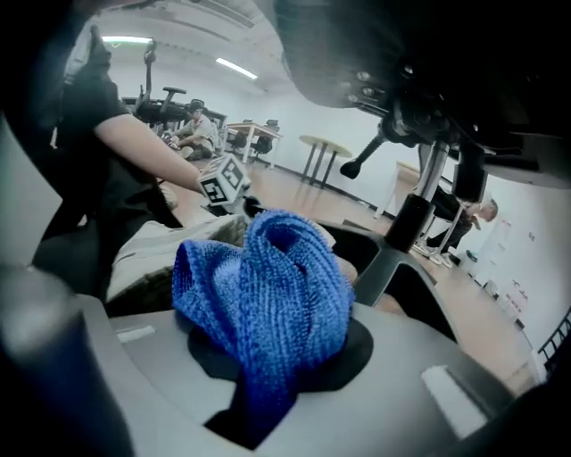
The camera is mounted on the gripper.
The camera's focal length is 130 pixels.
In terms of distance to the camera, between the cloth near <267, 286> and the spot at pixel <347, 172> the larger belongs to the spot at pixel <347, 172>.
